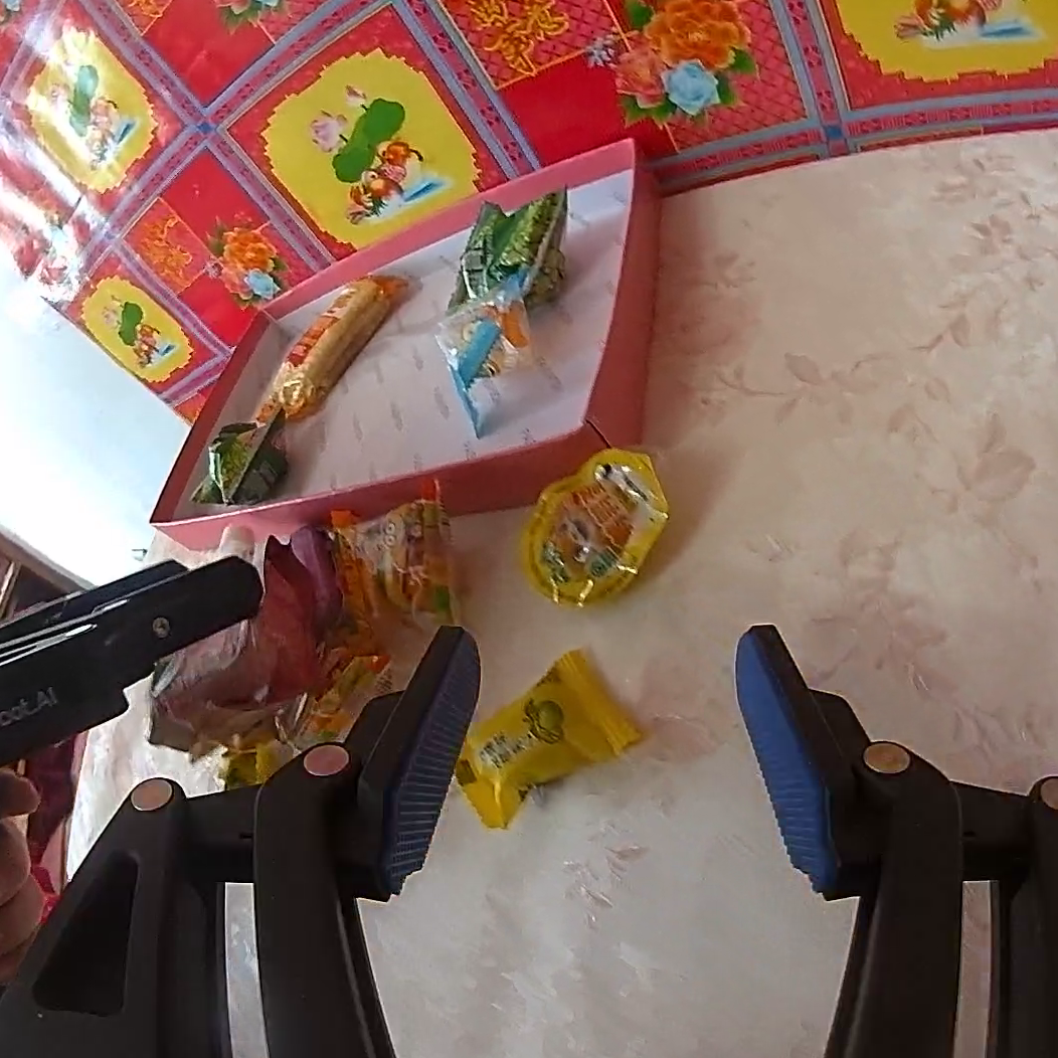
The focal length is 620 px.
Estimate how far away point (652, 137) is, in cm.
25.7
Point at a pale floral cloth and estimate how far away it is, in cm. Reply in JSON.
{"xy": [1003, 419], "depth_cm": 14.6}
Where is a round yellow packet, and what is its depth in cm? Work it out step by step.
Position in the image: (595, 524)
Edges: (553, 599), (634, 453)
Size in the image = √((634 − 553)² + (599 − 453)²) = 167 px
True size ≈ 4.6 cm
Depth = focal length × true size ÷ size in the image = 620 × 4.6 ÷ 167 = 17.1 cm
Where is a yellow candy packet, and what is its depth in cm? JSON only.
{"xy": [567, 724], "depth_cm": 14.0}
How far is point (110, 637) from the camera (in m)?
0.107
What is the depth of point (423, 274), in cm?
33.0
